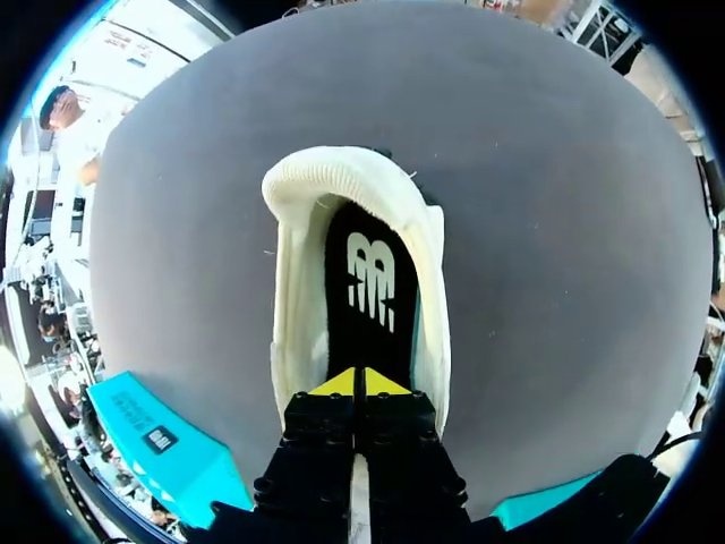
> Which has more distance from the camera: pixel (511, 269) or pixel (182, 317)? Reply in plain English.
The more distant is pixel (182, 317).
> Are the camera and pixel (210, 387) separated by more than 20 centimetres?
yes
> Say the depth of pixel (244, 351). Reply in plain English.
Roughly 21.9 centimetres from the viewpoint.
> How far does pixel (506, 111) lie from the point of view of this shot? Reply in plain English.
Close to 14.2 centimetres.
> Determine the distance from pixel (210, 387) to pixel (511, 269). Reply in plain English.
It comes to 35.3 centimetres.
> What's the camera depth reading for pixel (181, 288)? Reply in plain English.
About 23.3 centimetres from the camera.
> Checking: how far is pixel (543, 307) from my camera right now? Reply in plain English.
I'd say 15.5 centimetres.
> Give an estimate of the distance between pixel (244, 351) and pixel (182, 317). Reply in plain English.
Best guess: 10.8 centimetres.
